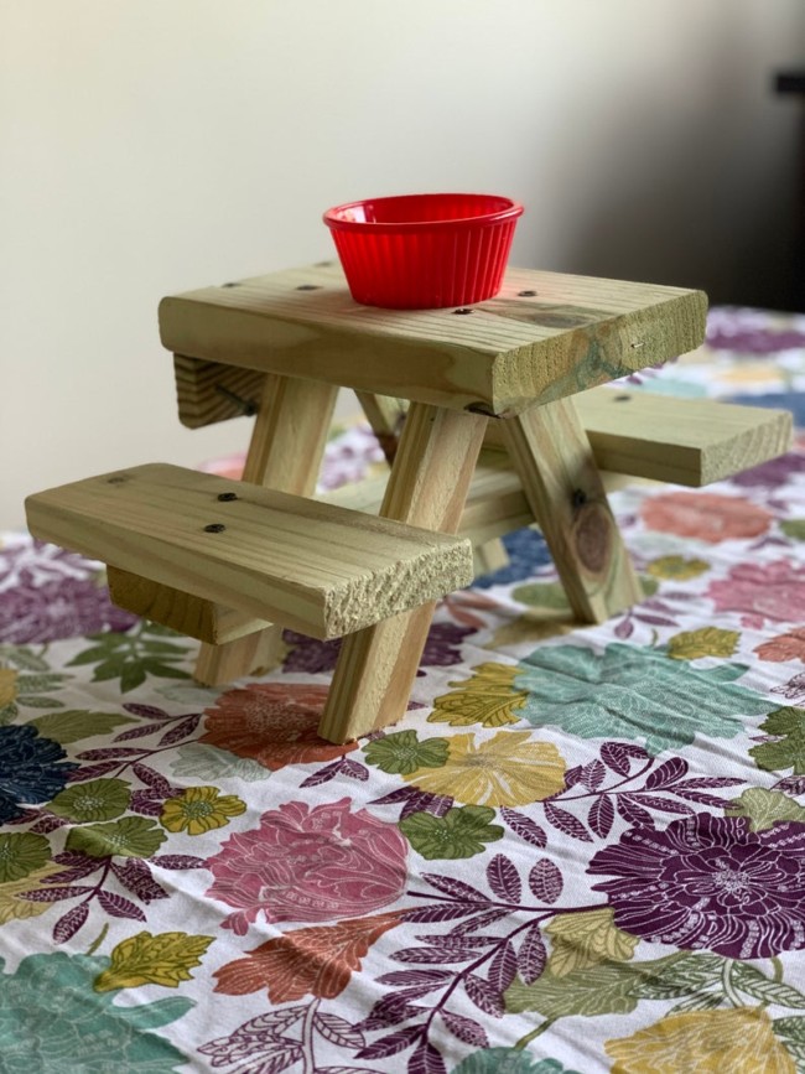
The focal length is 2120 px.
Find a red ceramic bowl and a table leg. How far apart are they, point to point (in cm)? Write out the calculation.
Red ceramic bowl: pixel (424, 249), depth ≈ 75.6 cm
Table leg: pixel (405, 636), depth ≈ 77.6 cm
Difference in the image plane ≈ 13.9 cm
Depth difference = 77.6 − 75.6 = 2.0 cm
Total distance = √(difference in the image plane² + depth difference²) = √(13.9² + 2.0²) = 14.0 cm
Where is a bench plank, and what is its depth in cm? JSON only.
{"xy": [253, 545], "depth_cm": 73.0}
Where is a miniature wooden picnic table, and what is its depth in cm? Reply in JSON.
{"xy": [448, 426], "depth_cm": 76.4}
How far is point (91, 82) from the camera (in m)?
1.07
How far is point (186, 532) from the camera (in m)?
0.74
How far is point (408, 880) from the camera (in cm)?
68.4
